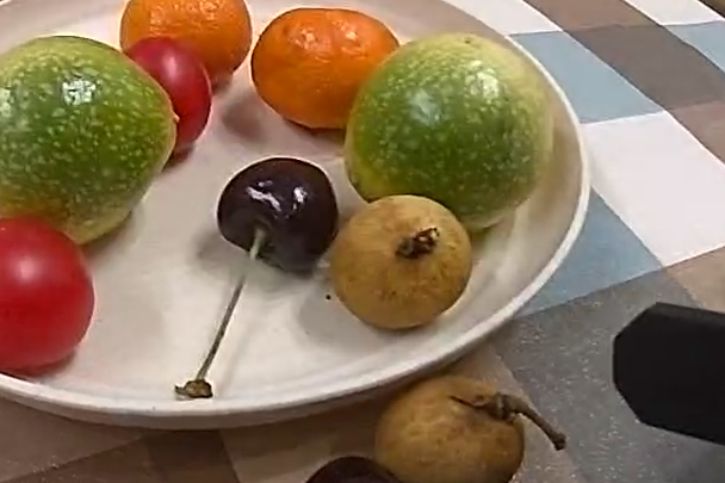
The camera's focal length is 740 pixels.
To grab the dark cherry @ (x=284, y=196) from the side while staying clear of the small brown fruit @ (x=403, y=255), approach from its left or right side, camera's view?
left
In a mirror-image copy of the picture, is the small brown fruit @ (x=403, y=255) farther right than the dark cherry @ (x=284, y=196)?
no
